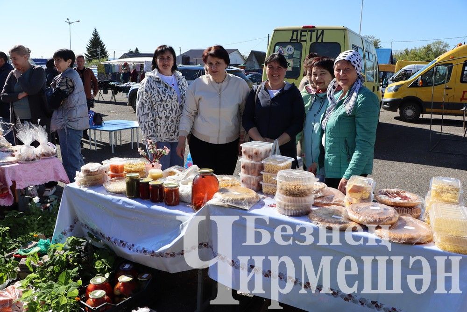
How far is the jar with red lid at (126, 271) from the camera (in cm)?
251.6
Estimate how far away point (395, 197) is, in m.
2.064
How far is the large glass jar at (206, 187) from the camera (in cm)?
226.6
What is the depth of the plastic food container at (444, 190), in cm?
194.2
